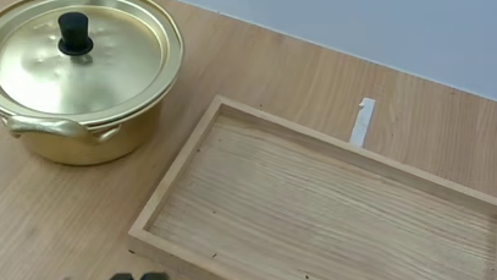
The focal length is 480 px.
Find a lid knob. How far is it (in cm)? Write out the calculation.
Location: (75, 42)
Endpoints: (75, 12), (75, 55)
Span in the image = 55 - 12 = 43 px
Physical span ≈ 3.2 cm
Depth = focal length * physical span / span in the image = 480 * 3.2 / 43 = 35.7 cm
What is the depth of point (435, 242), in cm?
35.8
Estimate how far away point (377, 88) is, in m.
0.47
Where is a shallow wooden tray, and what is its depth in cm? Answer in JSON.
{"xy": [379, 256], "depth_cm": 35.0}
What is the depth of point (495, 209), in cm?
36.7
